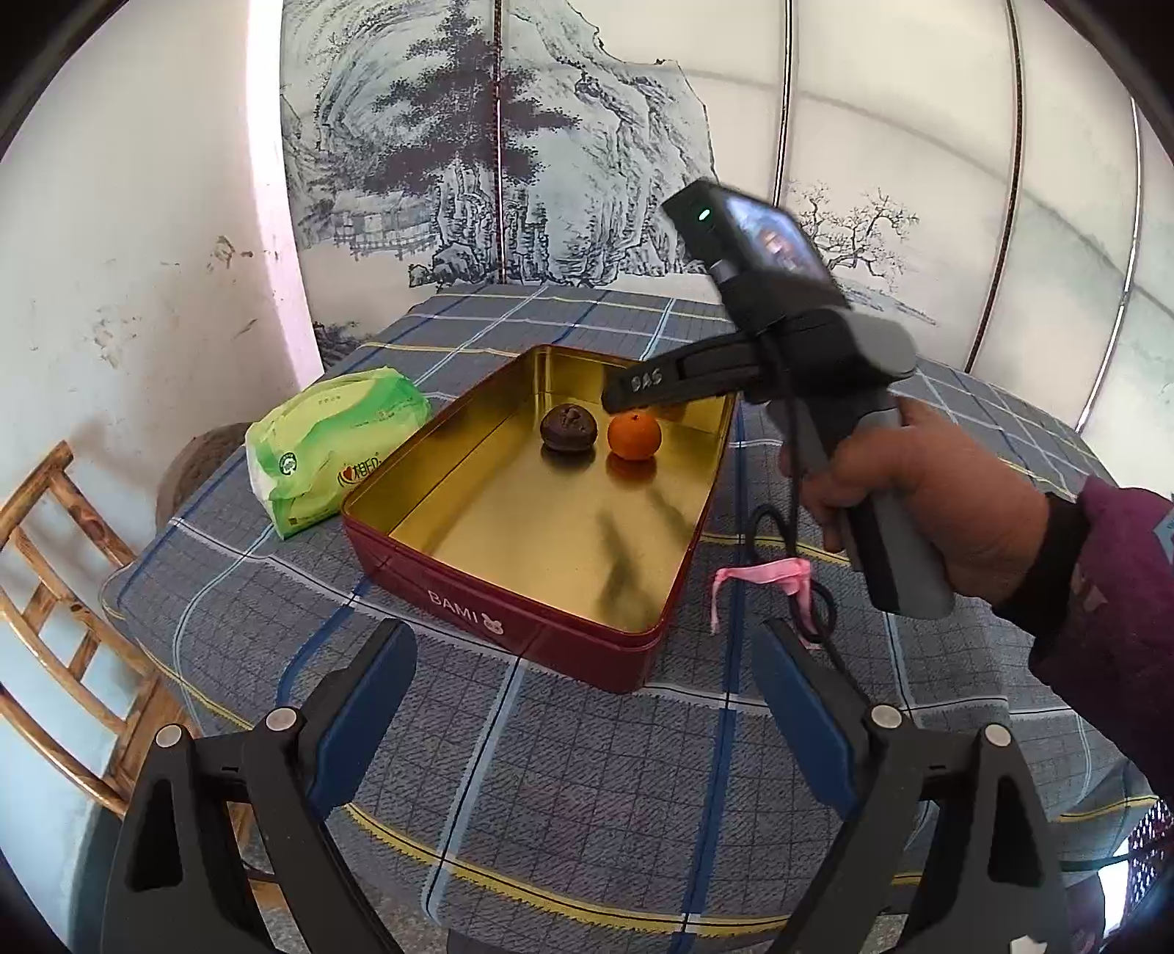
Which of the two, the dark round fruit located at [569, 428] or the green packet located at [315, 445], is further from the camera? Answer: the dark round fruit
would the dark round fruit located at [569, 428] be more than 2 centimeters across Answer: yes
